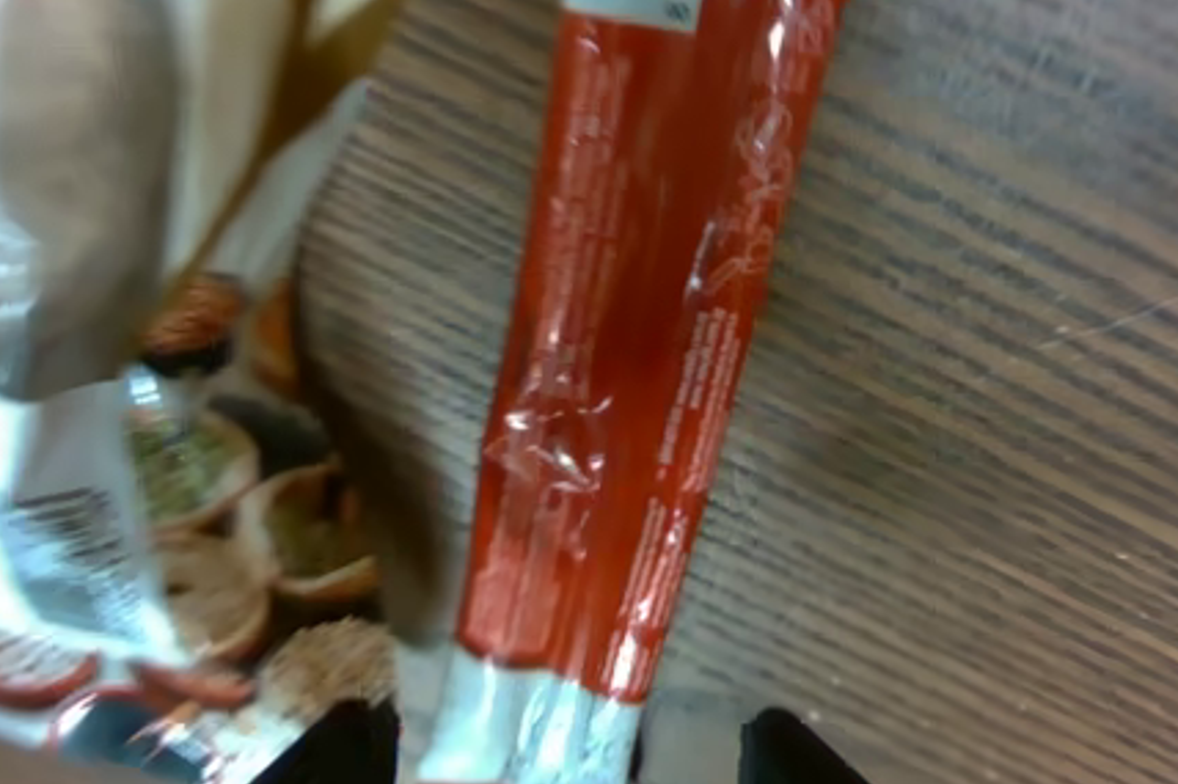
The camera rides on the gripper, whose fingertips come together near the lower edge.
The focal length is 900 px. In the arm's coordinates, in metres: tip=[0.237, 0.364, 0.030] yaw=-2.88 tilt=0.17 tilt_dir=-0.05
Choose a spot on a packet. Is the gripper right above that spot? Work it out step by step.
Packet: pixel (637, 345)
Where the gripper would land: (602, 621)
Error right in the picture: about 0.004 m
Error up in the picture: about 0.037 m
Picture right, in the arm's axes = (cos(yaw), sin(yaw)) = (cos(-2.88), sin(-2.88)) = (-0.966, -0.259)
Picture up, in the arm's axes = (-sin(yaw), cos(yaw)) = (0.259, -0.966)
Move = error right * picture right + error up * picture up = 0.004 * (-0.966, -0.259) + 0.037 * (0.259, -0.966) = (0.006, -0.037) m
Goal = tip + move = (0.237, 0.364) + (0.006, -0.037) = (0.243, 0.327) m
Distance to move = sqrt(0.006^2 + (-0.037)^2) = 0.037 m
Lined up (within 0.02 m)? 0.037 >= 0.02, so no
